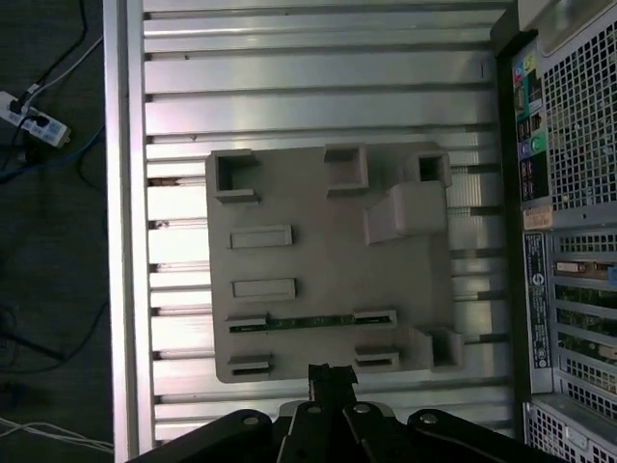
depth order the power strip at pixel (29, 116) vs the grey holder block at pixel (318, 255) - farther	power strip
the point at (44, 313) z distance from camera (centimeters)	116
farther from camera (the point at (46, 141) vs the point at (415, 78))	point at (46, 141)
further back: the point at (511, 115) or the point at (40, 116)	point at (40, 116)
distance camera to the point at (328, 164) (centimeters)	35
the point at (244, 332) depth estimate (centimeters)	32
